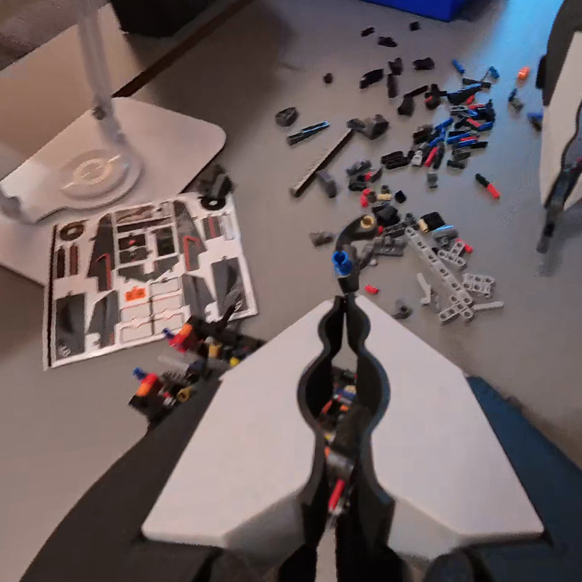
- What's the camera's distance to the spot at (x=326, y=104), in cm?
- Roughly 47.5 cm.
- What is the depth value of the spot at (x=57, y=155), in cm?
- The spot at (x=57, y=155) sits about 47.1 cm away.
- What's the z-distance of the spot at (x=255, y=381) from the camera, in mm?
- About 94 mm.
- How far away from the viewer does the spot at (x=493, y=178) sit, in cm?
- Depth: 37.9 cm.
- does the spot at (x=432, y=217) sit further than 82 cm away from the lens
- nope
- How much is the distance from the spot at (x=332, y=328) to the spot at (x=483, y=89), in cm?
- Approximately 45.2 cm.
